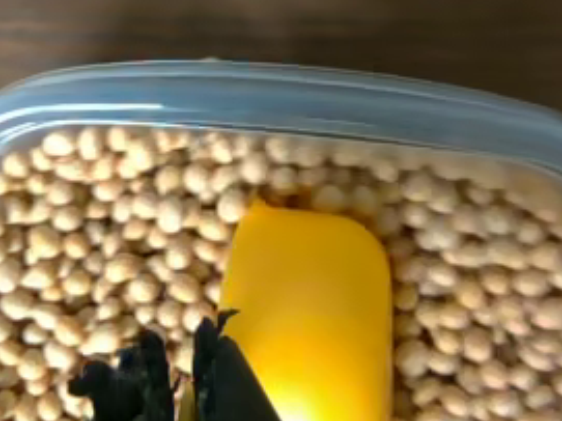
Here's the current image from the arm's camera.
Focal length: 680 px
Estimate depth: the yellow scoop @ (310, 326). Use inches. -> Approximately 5.5 in.
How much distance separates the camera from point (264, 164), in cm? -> Approximately 15.1 cm.
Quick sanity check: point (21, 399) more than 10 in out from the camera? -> No.
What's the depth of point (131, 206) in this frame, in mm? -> Approximately 151 mm.
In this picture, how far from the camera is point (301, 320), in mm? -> Approximately 140 mm.
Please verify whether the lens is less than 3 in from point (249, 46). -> No.
